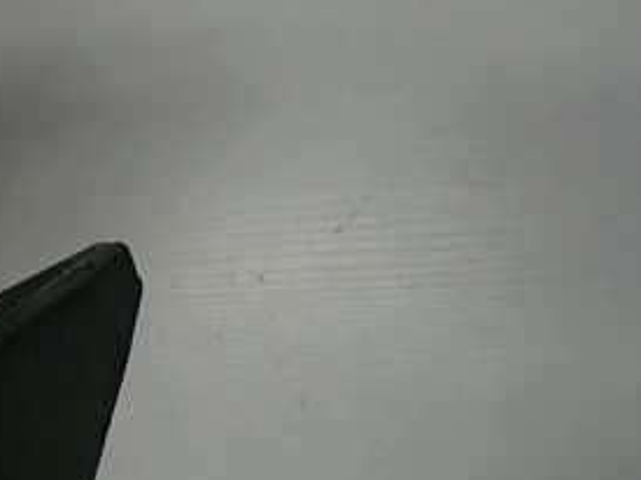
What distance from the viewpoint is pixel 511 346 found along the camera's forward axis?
0.349 meters

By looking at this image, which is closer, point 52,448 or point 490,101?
point 52,448

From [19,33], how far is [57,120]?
1.78 inches

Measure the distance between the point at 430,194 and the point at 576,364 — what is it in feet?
0.280

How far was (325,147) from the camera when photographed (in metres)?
0.373

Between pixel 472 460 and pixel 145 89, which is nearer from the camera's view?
pixel 472 460

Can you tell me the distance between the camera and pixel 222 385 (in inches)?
14.55

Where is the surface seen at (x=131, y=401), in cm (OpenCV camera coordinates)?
(-7.3, 6.2, 37.6)

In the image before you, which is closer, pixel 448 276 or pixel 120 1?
pixel 448 276

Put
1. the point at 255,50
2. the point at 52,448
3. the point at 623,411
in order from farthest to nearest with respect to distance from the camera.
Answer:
the point at 255,50 → the point at 623,411 → the point at 52,448

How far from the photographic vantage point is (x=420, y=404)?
353 mm

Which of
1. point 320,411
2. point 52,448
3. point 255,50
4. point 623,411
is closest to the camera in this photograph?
point 52,448

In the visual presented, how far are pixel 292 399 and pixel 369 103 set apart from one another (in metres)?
0.120

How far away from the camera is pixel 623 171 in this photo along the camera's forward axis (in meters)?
0.348

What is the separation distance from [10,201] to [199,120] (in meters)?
0.087

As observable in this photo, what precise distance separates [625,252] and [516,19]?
0.340ft

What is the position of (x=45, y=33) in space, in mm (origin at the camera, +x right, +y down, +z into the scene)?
(-120, -91, 406)

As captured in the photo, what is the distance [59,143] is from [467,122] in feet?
0.566

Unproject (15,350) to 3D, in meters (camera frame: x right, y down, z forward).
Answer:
(-0.036, 0.013, 0.114)

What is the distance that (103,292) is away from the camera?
0.142 metres

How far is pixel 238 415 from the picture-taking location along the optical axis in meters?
0.367

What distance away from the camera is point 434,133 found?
36.5 cm

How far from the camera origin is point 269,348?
1.207 feet
